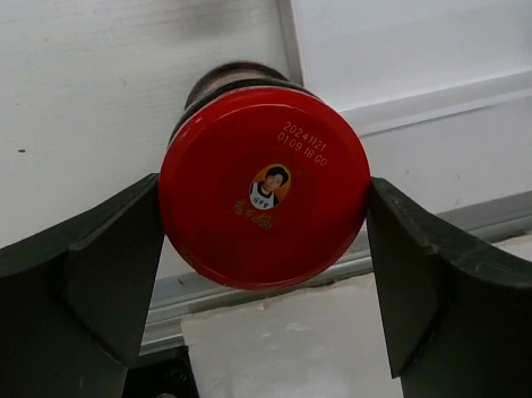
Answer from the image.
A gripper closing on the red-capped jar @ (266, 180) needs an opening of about 63 millimetres.
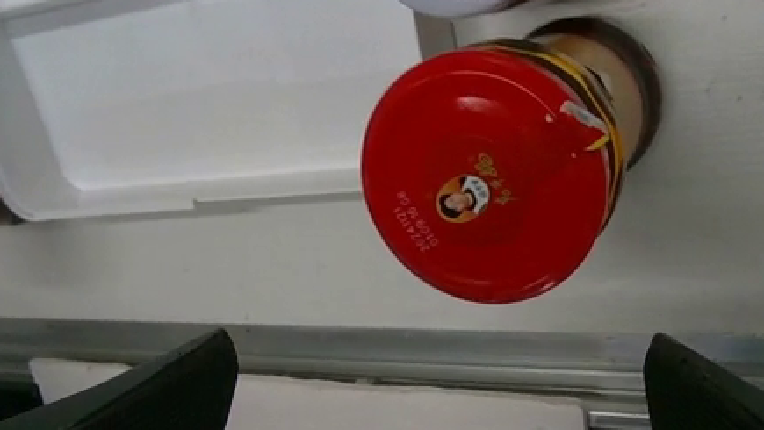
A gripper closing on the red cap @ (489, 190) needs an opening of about 64 millimetres.
